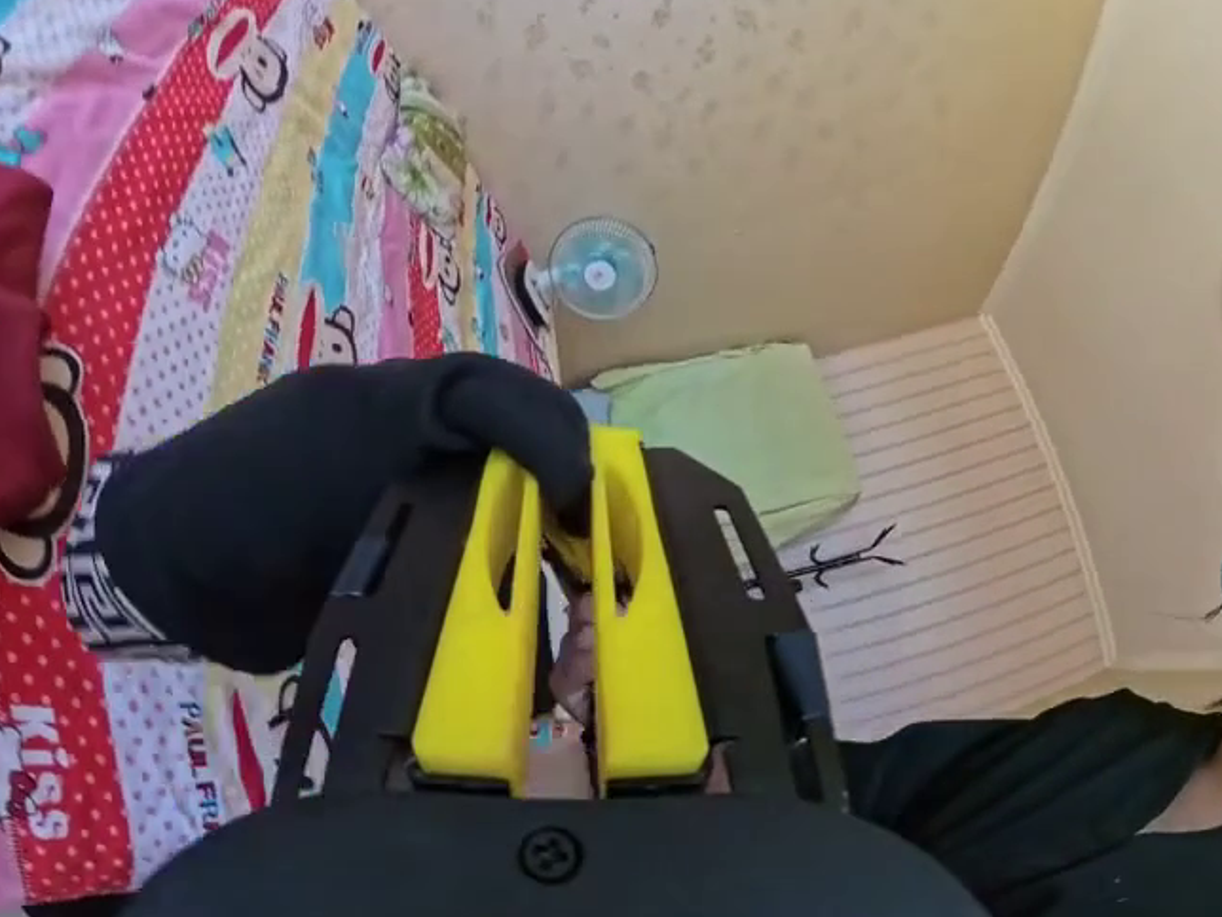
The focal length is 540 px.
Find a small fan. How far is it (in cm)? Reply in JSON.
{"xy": [596, 264], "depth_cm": 165.9}
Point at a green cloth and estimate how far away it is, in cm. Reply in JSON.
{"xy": [759, 416], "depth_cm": 253.6}
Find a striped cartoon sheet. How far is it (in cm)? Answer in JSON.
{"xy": [217, 18], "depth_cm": 55.5}
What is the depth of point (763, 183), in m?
1.713
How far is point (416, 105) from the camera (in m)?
1.135
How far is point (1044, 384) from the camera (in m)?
2.173
